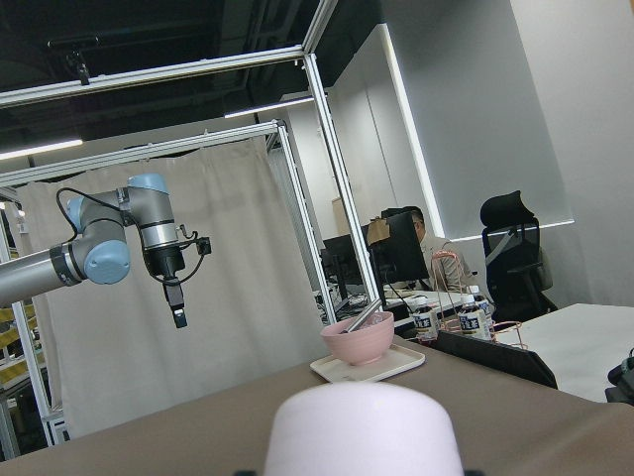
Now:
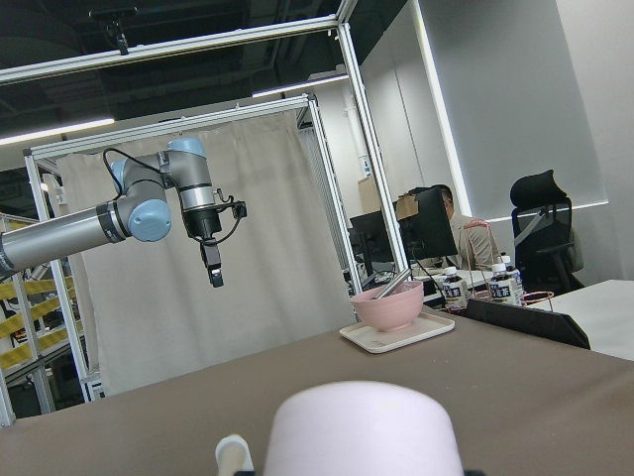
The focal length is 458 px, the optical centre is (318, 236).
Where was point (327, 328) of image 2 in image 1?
[300, 358]
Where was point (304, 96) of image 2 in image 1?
[273, 122]
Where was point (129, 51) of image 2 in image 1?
[90, 81]
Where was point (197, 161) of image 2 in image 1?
[159, 197]
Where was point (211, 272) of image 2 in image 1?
[174, 312]
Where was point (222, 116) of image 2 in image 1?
[190, 142]
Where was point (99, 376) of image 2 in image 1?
[62, 414]
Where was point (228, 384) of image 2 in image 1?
[194, 426]
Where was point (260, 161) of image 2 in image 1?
[229, 187]
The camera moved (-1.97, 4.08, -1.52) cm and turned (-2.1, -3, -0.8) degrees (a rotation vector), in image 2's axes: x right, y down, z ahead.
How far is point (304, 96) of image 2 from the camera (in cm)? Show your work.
Match in image 1: (273, 122)
Lens distortion: small
With the camera's turn undone = (273, 122) rotated by (2.1, 3, 0.8) degrees = (299, 104)
Shift in y = 104 − 96 = 8 px, too small to triangulate
Depth by eye ≈ 203.8 cm
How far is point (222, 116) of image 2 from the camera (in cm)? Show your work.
Match in image 1: (190, 142)
Lens distortion: small
With the camera's turn undone = (190, 142) rotated by (2.1, 3, 0.8) degrees = (216, 124)
Shift in y = 124 − 116 = 8 px, too small to triangulate
Depth by eye ≈ 194.5 cm
